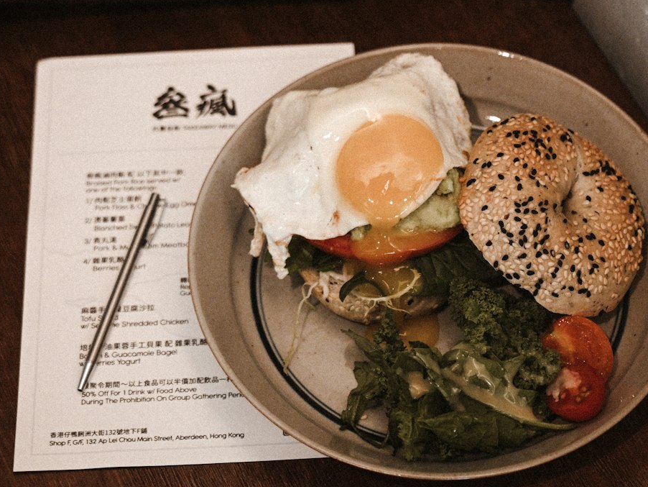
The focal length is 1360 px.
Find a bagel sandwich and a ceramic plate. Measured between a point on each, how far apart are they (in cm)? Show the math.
Bagel sandwich: at (552, 214), depth ≈ 58.1 cm
Ceramic plate: at (322, 342), depth ≈ 59.1 cm
Offset across the image ≈ 11.4 cm
Depth offset = 59.1 − 58.1 = 1.0 cm
Total distance = √(offset across the image² + depth offset²) = √(11.4² + 1.0²) = 11.4 cm
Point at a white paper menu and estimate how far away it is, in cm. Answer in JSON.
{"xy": [92, 240], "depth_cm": 63.3}
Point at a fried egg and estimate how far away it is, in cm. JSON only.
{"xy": [355, 154], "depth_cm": 59.0}
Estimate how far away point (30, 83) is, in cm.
68.9
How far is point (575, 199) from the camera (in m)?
0.60
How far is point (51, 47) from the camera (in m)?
0.70
